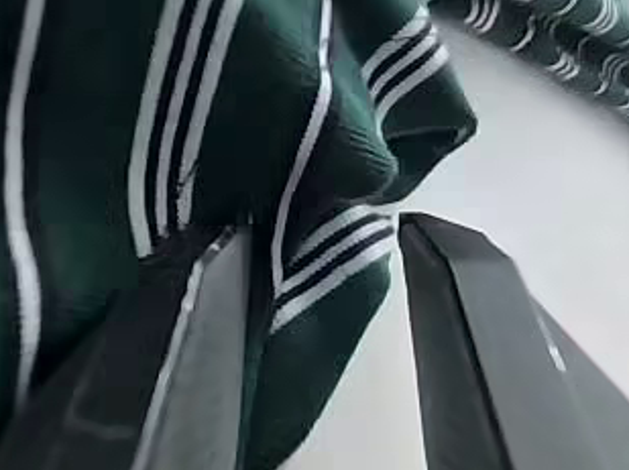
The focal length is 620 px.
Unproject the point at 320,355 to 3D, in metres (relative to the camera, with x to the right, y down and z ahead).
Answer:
(0.001, 0.020, 0.101)

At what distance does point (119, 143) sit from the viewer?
8.2 cm

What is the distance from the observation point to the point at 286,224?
100 mm

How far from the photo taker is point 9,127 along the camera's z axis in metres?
0.073

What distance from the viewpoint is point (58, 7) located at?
7.4 centimetres

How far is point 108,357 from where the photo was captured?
0.204 ft

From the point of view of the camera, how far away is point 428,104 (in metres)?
0.116

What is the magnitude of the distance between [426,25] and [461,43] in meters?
0.053

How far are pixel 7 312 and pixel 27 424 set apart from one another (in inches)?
1.13

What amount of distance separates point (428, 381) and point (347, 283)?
33 mm

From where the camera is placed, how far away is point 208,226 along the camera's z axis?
87mm

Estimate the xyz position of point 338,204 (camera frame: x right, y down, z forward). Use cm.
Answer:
(0.4, -0.5, 10.3)

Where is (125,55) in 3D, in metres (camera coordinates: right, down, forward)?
(-0.025, -0.023, 0.079)

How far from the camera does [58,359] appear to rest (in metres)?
0.075

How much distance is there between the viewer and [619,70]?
0.649ft

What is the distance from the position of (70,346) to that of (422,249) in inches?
1.79

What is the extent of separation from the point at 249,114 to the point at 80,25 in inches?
1.00

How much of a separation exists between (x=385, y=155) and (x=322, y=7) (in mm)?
26
